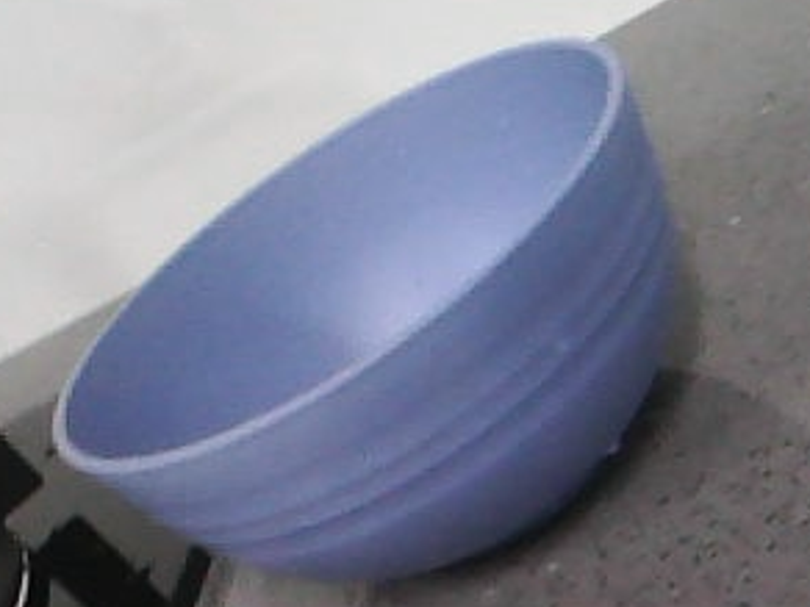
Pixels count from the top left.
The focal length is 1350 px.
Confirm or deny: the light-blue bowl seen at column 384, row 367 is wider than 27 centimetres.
no
